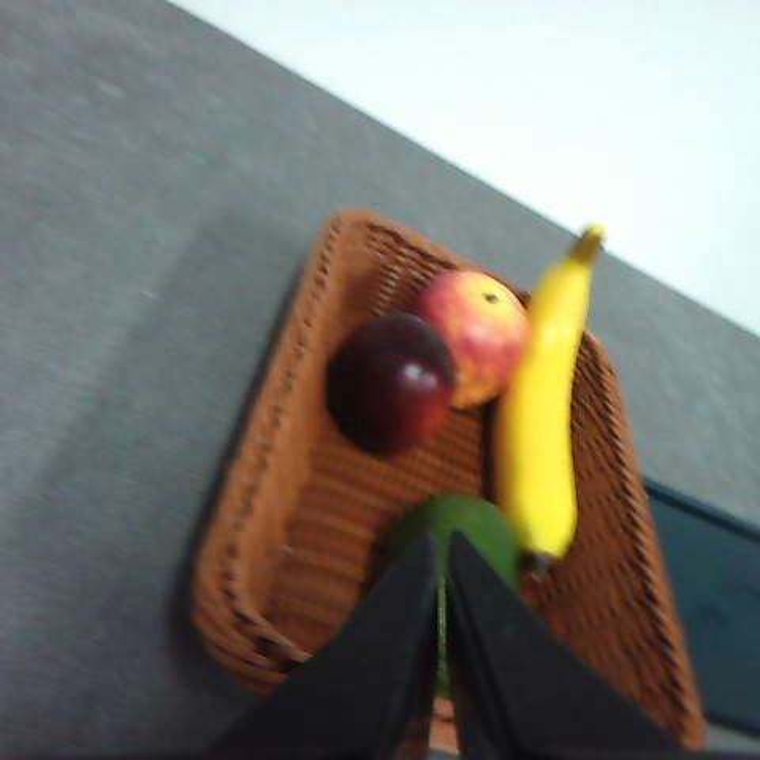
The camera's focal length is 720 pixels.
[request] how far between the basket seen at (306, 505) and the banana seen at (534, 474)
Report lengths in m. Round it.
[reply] 0.11 meters
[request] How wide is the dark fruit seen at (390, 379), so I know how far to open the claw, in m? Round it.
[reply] 0.06 meters
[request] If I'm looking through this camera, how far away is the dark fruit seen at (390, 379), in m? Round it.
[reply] 0.33 meters
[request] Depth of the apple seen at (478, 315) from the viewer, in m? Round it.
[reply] 0.37 meters
